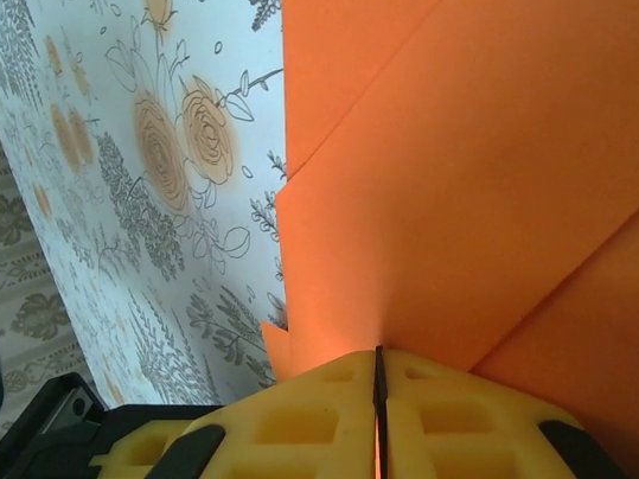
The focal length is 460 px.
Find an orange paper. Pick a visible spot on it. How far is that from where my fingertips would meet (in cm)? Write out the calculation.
Where the fingertips would meet: at (380, 370), depth ≈ 9.3 cm
Orange paper: at (580, 63), depth ≈ 5.1 cm
Ahead = object depth − fingertip depth = 5.1 − 9.3 = -4.2 cm
Right of the fingertips ≈ 2.2 cm
Down from the fingertips ≈ -5.0 cm
Total distance = √(ahead² + right² + down²) = √((-4.2)² + 2.2² + (-5.0)²) = 6.9 cm
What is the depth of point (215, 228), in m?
0.141
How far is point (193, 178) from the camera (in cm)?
14.2
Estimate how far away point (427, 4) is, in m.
0.062
